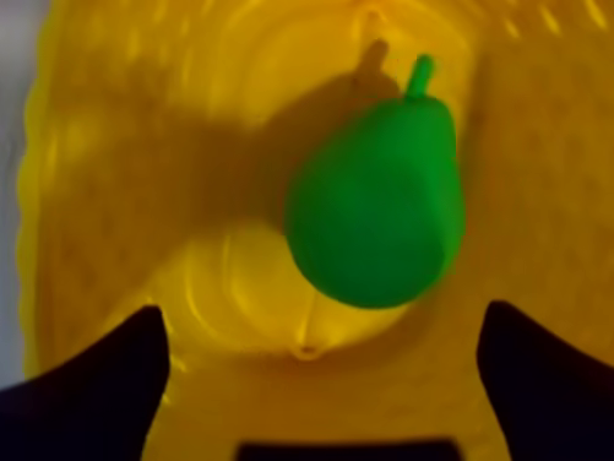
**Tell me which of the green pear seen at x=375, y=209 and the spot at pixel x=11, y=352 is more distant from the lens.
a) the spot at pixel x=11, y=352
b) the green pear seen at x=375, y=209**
a) the spot at pixel x=11, y=352

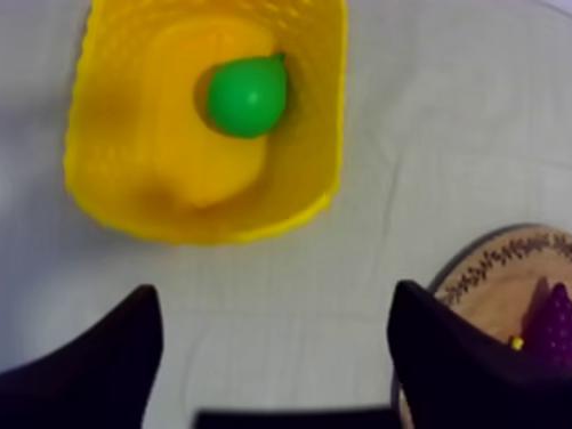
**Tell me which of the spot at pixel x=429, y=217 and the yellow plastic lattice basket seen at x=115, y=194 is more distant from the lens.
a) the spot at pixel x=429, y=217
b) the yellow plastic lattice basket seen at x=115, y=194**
a) the spot at pixel x=429, y=217

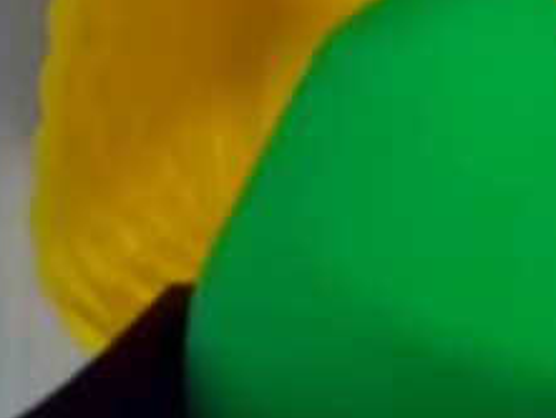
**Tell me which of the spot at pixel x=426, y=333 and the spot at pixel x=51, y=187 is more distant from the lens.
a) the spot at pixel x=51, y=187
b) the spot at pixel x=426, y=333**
a) the spot at pixel x=51, y=187

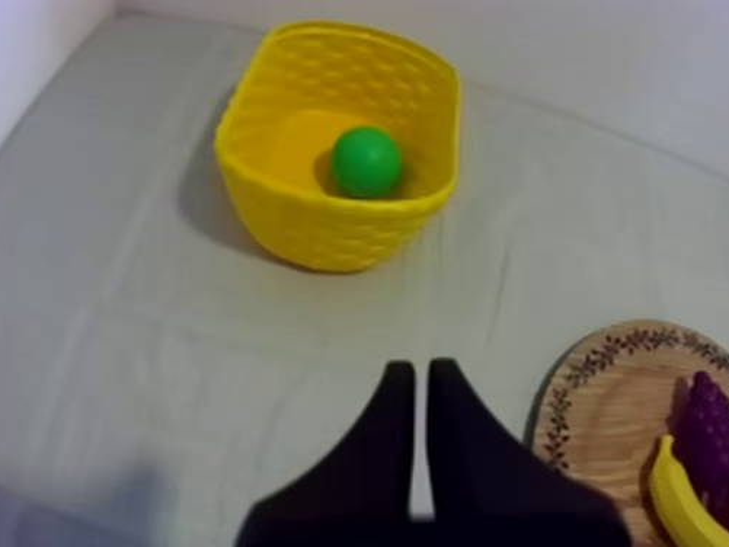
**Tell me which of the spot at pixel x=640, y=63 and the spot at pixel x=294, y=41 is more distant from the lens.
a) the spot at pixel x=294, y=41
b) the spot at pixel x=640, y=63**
b) the spot at pixel x=640, y=63

